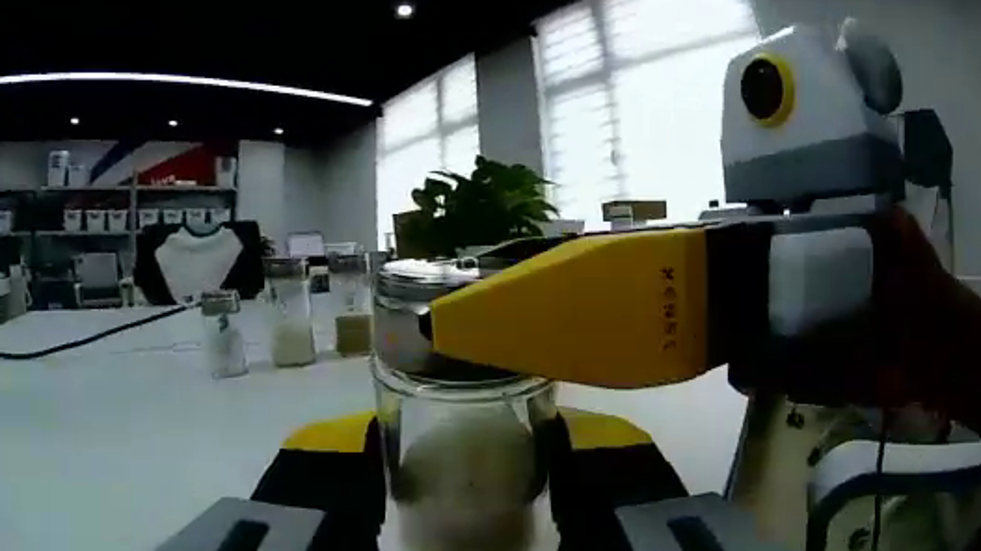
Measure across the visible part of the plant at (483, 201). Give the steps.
True span ≈ 39.2 cm
Endpoints: (406, 221), (543, 187)
Span in pixels = √((543 − 406)² + (221 − 187)²) = 141 px
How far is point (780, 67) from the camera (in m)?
0.092
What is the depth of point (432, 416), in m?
0.088
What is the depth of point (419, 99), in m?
3.957
